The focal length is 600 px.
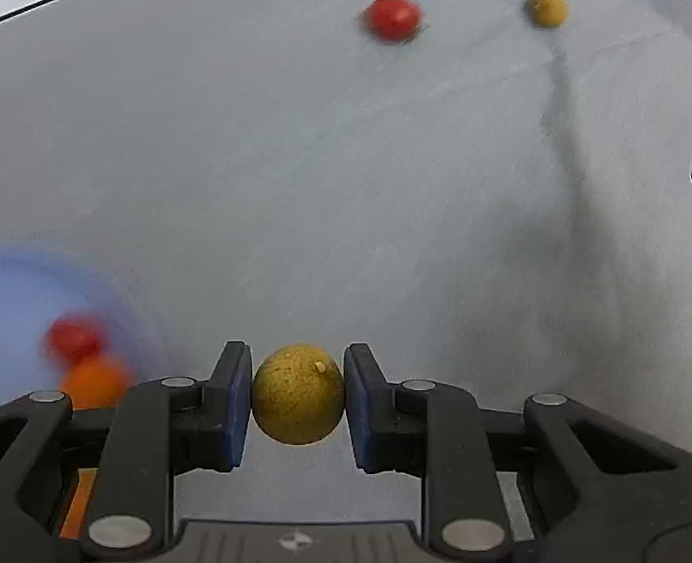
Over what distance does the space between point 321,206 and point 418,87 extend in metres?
0.10

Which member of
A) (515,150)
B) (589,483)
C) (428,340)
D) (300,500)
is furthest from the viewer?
(515,150)

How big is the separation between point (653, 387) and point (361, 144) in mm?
215

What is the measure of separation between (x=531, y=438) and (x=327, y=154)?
10.52 inches

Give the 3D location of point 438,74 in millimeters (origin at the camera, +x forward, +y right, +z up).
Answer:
(362, 60, 129)

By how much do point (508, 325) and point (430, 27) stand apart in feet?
0.68

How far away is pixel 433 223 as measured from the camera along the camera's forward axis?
0.33m

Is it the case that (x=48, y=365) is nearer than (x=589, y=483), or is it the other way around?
(x=589, y=483)

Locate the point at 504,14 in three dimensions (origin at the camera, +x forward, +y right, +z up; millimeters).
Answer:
(380, 113, 182)

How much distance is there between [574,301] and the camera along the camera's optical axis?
12.08 inches

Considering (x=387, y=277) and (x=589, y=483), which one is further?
(x=387, y=277)

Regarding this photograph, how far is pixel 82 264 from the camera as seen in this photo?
309 mm

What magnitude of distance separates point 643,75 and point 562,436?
0.37m

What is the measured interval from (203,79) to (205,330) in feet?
0.53

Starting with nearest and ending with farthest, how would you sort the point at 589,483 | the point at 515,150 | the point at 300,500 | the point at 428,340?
the point at 589,483 < the point at 300,500 < the point at 428,340 < the point at 515,150

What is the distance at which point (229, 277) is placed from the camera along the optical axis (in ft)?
1.02

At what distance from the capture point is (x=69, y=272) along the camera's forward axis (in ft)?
0.93

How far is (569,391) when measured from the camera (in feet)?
0.95

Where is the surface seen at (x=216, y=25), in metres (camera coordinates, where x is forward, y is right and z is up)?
(0.372, -0.086, 0.171)

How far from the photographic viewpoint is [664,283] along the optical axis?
0.31m

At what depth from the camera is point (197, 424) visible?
0.10 meters

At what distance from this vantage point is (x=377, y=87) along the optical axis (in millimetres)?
357

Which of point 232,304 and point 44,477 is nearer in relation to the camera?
point 44,477
